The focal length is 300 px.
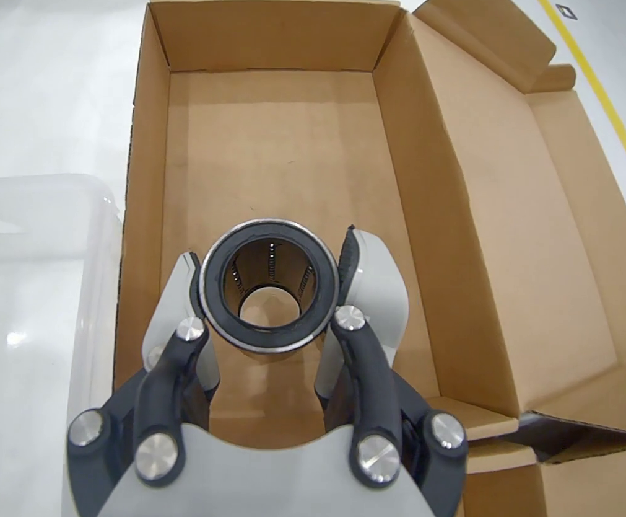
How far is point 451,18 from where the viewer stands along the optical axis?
0.845ft

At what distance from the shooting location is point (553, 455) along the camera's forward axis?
16.1 centimetres

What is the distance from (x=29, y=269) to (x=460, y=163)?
32.3cm

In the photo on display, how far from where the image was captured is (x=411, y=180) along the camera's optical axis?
25.1 centimetres

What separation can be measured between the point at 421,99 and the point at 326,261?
19.2cm

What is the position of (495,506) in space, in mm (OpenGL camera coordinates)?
(113, -154, -184)

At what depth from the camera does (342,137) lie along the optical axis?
0.275 meters

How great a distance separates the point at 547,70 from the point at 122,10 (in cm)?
47.0

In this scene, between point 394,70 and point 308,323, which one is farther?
point 394,70

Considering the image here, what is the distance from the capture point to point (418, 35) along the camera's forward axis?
0.240m

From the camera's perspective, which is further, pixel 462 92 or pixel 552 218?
pixel 552 218

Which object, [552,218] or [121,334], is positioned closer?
[121,334]

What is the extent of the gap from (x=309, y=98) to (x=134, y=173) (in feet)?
0.600

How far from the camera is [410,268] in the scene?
0.818 ft

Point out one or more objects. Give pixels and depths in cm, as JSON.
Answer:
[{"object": "metal cylindrical bearing", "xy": [267, 340], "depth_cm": 10.1}]

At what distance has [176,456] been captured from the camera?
54 millimetres

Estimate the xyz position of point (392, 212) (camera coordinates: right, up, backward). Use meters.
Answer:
(0.066, 0.039, -0.261)

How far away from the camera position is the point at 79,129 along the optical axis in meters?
0.239
